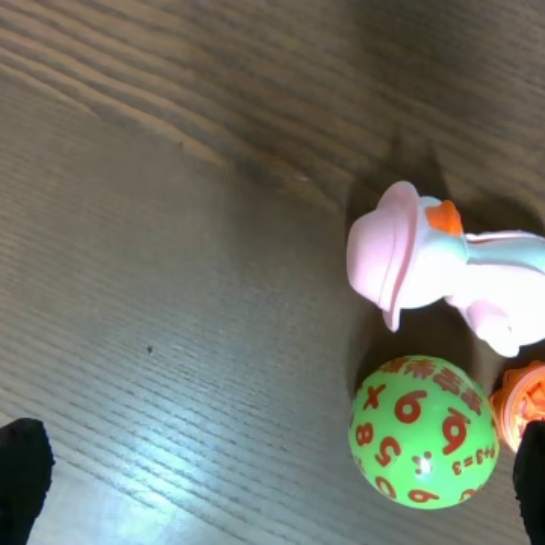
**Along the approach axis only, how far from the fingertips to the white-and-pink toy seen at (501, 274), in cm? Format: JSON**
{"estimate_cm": 12.4}

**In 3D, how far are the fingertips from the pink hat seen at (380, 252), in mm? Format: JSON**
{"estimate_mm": 139}

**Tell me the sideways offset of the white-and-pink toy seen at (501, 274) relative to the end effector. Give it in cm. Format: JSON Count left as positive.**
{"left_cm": -10.1}

